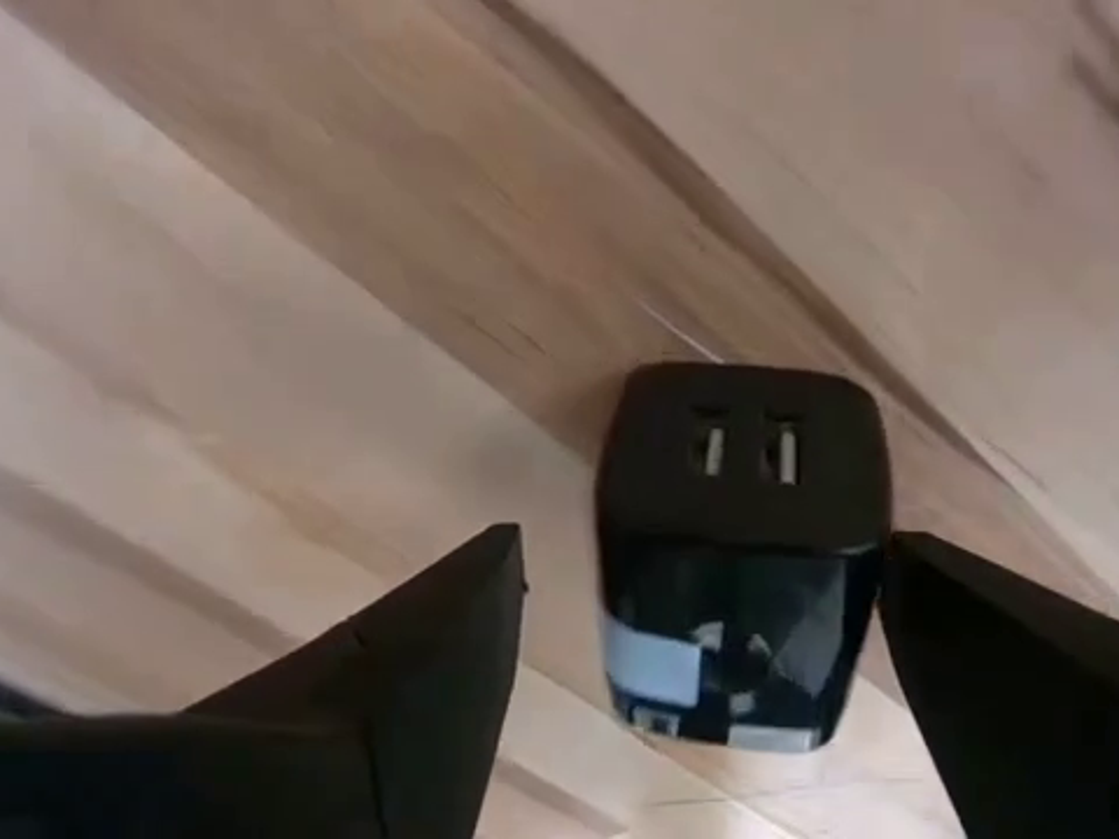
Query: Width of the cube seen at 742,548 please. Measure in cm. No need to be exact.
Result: 3
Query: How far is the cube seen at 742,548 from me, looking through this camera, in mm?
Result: 85
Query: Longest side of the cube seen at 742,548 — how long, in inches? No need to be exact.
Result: 2
